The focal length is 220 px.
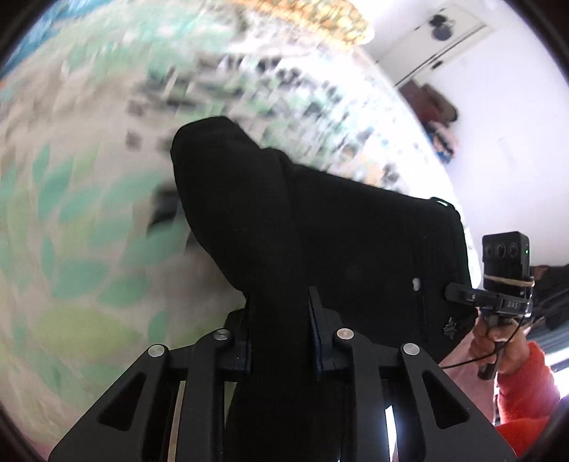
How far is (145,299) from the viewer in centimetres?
13.4

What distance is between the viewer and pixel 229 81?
276 mm

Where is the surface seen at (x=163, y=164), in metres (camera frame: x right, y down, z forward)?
(-0.112, -0.067, 0.179)

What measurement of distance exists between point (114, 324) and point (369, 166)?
42.6 centimetres

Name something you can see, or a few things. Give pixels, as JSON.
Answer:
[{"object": "bed", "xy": [82, 227]}, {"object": "black pants", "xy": [355, 248]}]

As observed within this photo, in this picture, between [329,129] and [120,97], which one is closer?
[120,97]

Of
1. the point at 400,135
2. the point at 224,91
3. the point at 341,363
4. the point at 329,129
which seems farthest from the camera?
the point at 400,135

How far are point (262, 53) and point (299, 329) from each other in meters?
0.506

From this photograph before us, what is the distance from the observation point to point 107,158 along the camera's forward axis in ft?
0.488

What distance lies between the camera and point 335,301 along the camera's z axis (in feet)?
0.568

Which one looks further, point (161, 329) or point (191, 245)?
point (191, 245)

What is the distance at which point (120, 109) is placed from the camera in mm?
171

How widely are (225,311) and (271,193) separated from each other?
0.101 metres

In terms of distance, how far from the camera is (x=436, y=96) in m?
1.370

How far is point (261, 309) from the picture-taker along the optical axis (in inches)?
3.63

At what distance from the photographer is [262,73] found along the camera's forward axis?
0.324 metres

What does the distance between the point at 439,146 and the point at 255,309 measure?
2.135 metres

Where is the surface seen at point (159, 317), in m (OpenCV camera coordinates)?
(-0.089, 0.061, 0.134)
